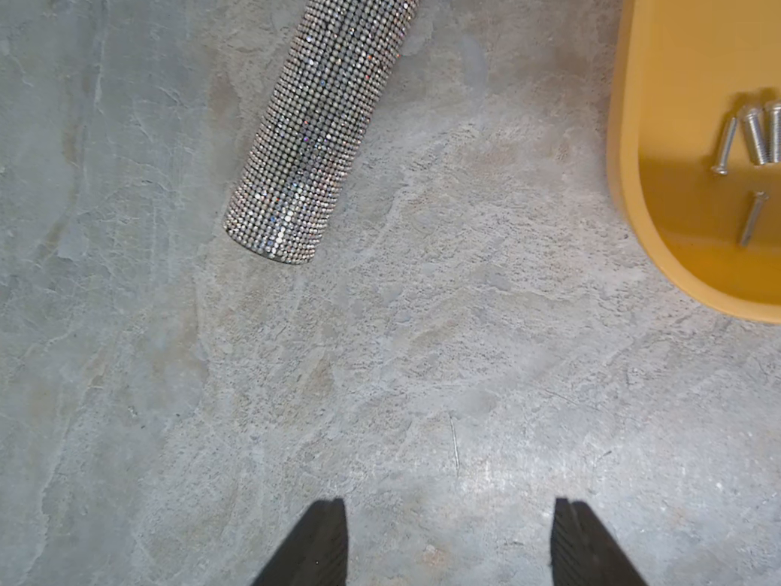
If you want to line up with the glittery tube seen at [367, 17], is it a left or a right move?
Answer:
It's left for the glittery tube seen at [367, 17].
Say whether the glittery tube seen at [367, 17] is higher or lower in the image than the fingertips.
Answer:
The glittery tube seen at [367, 17] is higher in the image.
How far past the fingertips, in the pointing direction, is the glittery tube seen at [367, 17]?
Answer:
131 mm in the pointing direction.
